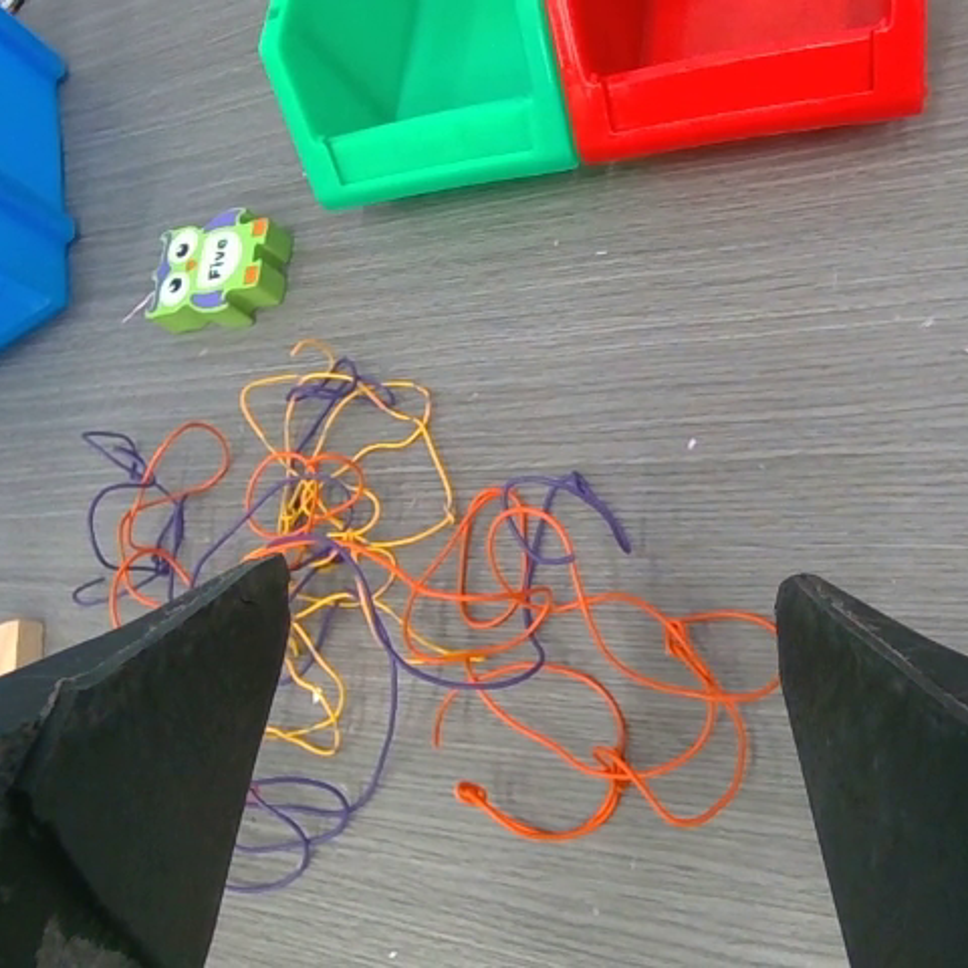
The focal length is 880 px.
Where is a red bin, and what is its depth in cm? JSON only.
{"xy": [692, 71], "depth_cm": 29.6}
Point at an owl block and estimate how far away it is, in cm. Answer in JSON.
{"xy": [222, 261], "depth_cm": 40.8}
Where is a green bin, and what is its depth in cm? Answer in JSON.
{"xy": [418, 91], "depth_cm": 41.2}
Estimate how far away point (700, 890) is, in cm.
26.5
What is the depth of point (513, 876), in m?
0.289
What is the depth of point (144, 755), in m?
0.097
